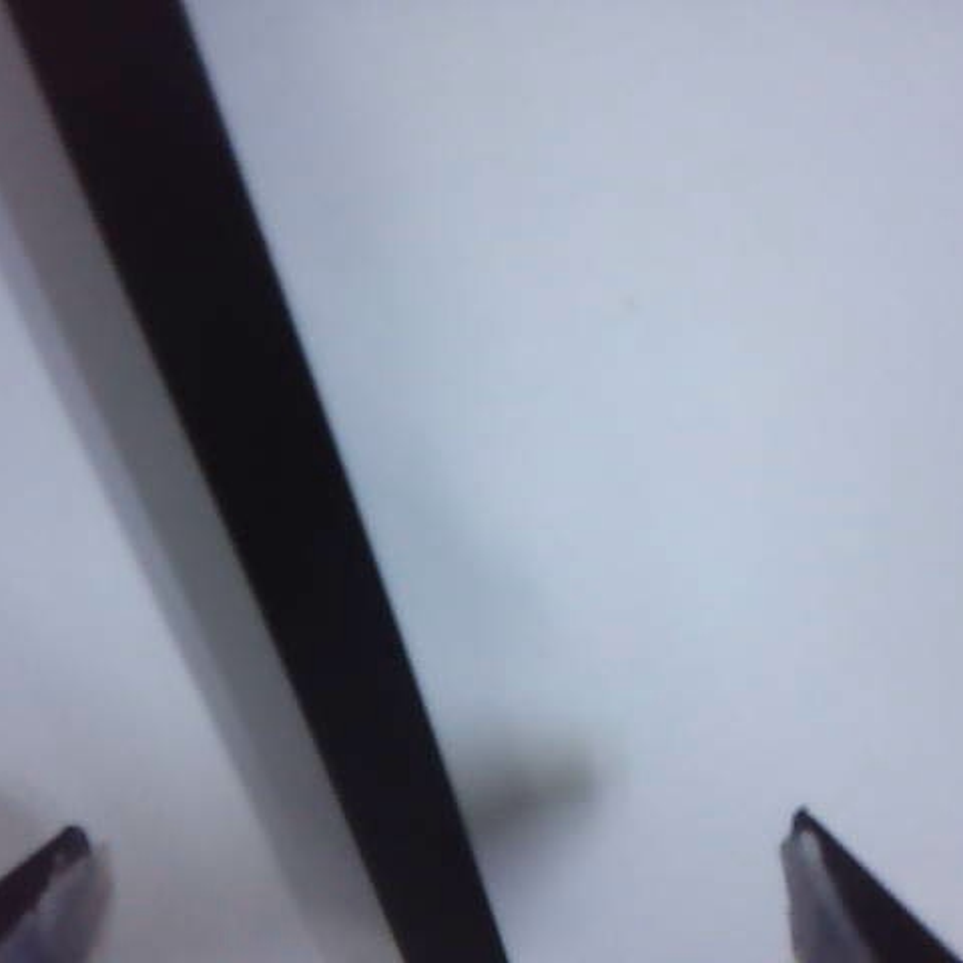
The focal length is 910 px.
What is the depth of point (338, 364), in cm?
10.5
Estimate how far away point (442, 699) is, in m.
0.125
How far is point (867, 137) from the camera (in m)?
0.110
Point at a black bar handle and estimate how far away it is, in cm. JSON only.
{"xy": [247, 504], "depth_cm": 10.2}
